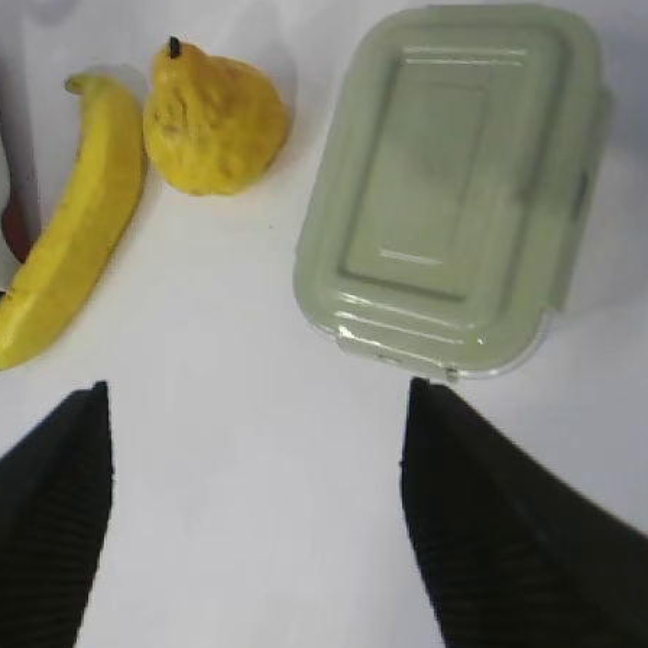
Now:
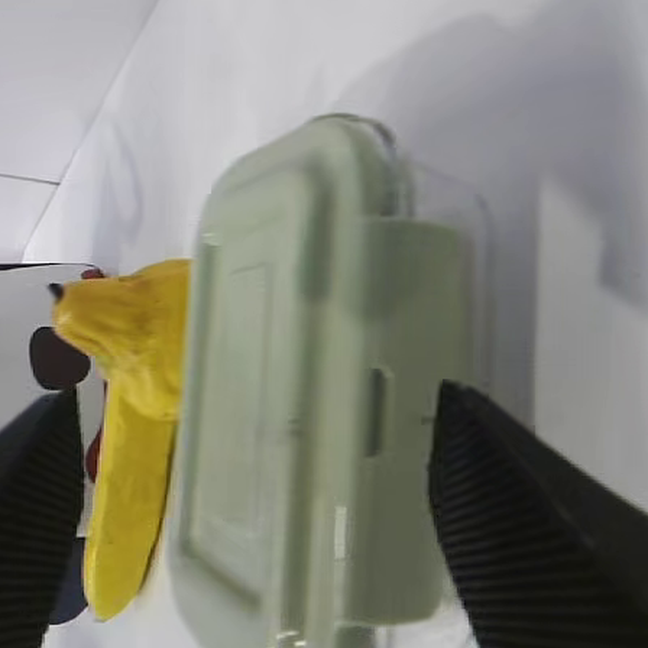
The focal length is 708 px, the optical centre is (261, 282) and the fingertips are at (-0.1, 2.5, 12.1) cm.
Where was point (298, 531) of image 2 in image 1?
[515, 258]
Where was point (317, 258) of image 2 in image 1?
[556, 97]
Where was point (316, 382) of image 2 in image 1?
[544, 174]
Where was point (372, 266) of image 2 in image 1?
[596, 113]
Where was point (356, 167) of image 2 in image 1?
[596, 49]
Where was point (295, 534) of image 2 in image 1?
[514, 259]
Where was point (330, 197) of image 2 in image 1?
[568, 60]
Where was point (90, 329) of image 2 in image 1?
[194, 93]
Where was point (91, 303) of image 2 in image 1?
[205, 70]
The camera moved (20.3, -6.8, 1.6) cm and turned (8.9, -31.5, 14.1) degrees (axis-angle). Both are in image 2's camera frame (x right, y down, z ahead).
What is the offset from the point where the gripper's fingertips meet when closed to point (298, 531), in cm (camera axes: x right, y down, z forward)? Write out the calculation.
Match in image 1: (515, 258)
Lens distortion: small
Without the rotation = (515, 258) rotated by (-8.9, 31.5, -14.1) degrees = (1129, 229)
Shift in x = 1129 - 298 = 831 px
Pixels from centre = 1129 - 261 = 868 px
Depth = (focal length * move right - pixels from centre * move ahead) / shift = (708 * 20.3 - 868 * 1.6) / 831 = (14372.4 - 1388.8) / 831 = 12983.6 / 831 = 15.6 cm
Right of the camera = (x - centre x) * depth / focal length = (298 - 261) * 15.6 / 708 = 0.8 cm
Down from the camera = (y - centre y) * depth / focal length = (531 - 282) * 15.6 / 708 = 5.5 cm
Offset = (right, down, depth) - fingertips = (0.8, 5.5, 15.6) - (-0.1, 2.5, 12.1) = (0.9, 3.0, 3.5) cm
Is that point where the fingertips would close? no
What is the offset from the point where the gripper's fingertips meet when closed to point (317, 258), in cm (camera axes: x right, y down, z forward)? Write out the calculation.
Match in image 1: (556, 97)
Lens distortion: small
Without the rotation = (556, 97) rotated by (-8.9, 31.5, -14.1) degrees = (1110, -9)
Shift in x = 1110 - 317 = 793 px
Pixels from centre = 1110 - 261 = 849 px
Depth = (focal length * move right - pixels from centre * move ahead) / shift = (708 * 20.3 - 849 * 1.6) / 793 = (14372.4 - 1358.4) / 793 = 13014 / 793 = 16.4 cm
Right of the camera = (x - centre x) * depth / focal length = (317 - 261) * 16.4 / 708 = 1.3 cm
Down from the camera = (y - centre y) * depth / focal length = (258 - 282) * 16.4 / 708 = -0.6 cm
Offset = (right, down, depth) - fingertips = (1.3, -0.6, 16.4) - (-0.1, 2.5, 12.1) = (1.4, -3.1, 4.3) cm
Is that point where the fingertips would close? no
